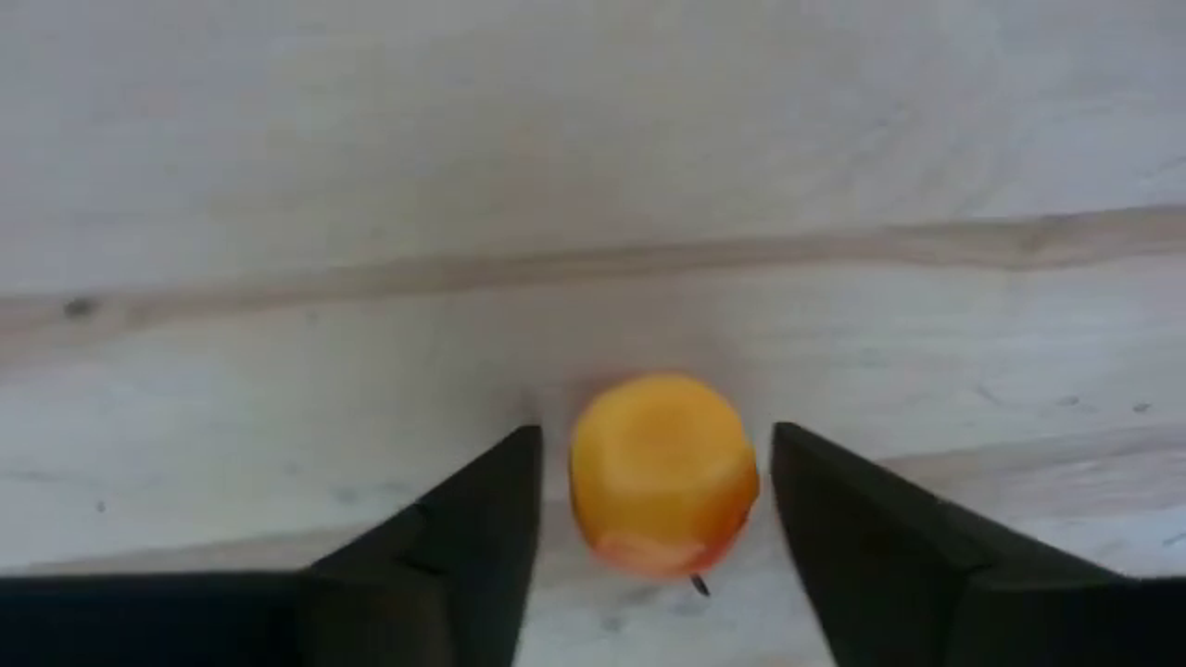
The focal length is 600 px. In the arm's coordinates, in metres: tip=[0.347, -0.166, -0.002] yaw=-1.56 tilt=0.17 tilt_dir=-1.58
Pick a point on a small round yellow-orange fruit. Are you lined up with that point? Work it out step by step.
Small round yellow-orange fruit: pixel (662, 475)
Going straight down, the gripper lands at: (653, 444)
Gap right in the image ≈ -0.004 m
Gap up in the image ≈ 0.008 m (as if seen from straight overhead; perspective puts the point's pixel below the landing spot)
Image right, in the arm's axes = (cos(yaw), sin(yaw)) = (cos(-1.56), sin(-1.56)) = (0.011, -1.000)
Image up, in the arm's axes = (-sin(yaw), cos(yaw)) = (1.000, 0.011)
Move = gap right × image right + gap up × image up = -0.004 × (0.011, -1.000) + 0.008 × (1.000, 0.011) = (0.008, 0.004) m
Target = tip + move = (0.347, -0.166) + (0.008, 0.004) = (0.355, -0.162) m
Length of the move = √(0.008² + 0.004²) = 0.009 m
Lined up (within 0.02 m)? 0.009 < 0.02, so yes
